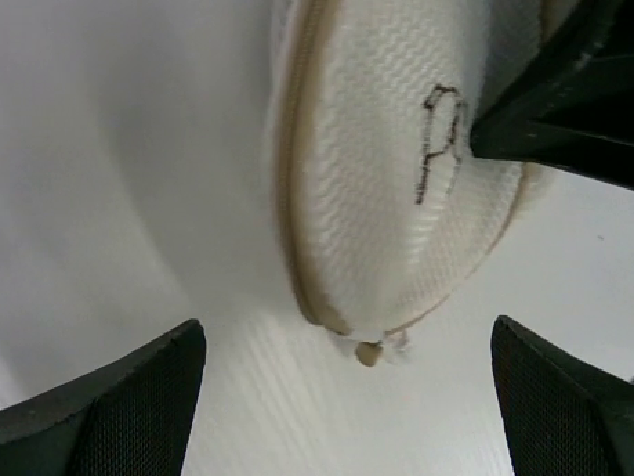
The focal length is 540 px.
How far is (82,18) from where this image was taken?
0.598ft

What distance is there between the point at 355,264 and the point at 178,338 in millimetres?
58

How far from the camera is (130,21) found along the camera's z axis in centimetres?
18.9

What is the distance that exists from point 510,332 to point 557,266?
17.9 centimetres

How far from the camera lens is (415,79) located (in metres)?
0.175

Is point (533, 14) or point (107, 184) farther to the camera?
point (533, 14)

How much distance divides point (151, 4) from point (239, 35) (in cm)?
3.2

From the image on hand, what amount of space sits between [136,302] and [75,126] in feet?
0.198

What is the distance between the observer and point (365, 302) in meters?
0.174

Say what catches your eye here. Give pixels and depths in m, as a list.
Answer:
- laundry bag (404, 163): 0.178 m

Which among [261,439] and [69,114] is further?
[261,439]

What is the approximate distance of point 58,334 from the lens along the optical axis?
17.6cm

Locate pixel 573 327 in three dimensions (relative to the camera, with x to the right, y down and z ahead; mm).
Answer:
(144, 50, 292)

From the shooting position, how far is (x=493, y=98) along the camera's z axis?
0.231 metres

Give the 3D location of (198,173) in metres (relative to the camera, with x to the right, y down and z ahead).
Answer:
(-0.042, -0.023, 0.198)

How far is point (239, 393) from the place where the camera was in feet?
0.664

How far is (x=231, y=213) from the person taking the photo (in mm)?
203

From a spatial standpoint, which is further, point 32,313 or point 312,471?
point 312,471
